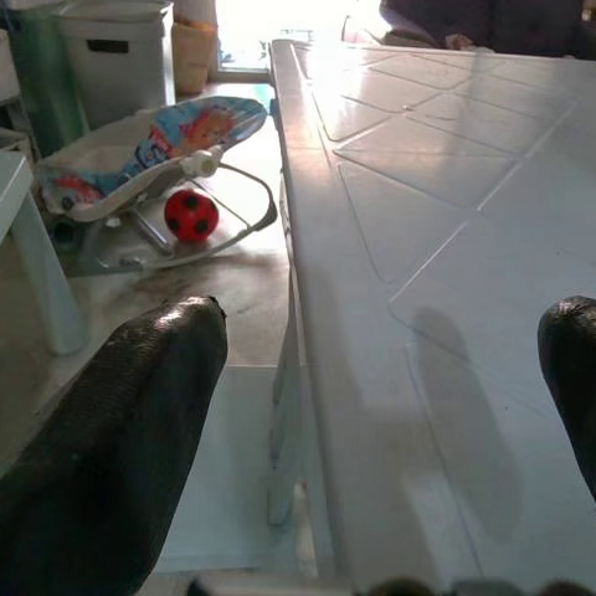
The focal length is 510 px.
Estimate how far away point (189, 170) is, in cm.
119.8
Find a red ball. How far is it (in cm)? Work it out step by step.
Location: (190, 216)
Opposite edges: (170, 195), (209, 235)
Apparent span = √((209 - 170)² + (235 - 195)²) = 56 px
True span ≈ 14.1 cm
Depth = focal length × true span / apparent span = 510 × 14.1 / 56 = 128.4 cm
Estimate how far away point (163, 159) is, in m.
1.368
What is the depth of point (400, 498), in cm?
13.0
